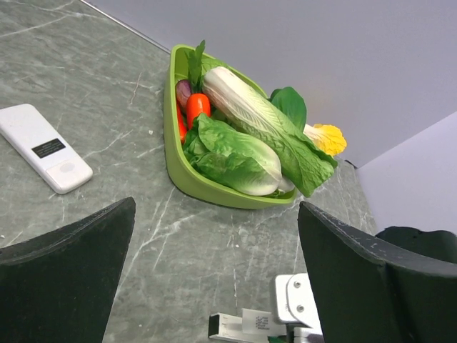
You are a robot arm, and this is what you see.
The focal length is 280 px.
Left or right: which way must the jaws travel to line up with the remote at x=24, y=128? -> For the remote at x=24, y=128, it's left.
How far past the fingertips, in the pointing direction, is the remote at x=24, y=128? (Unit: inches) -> Around 7.4in to go.
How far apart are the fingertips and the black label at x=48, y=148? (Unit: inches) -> It measures 12.5in.
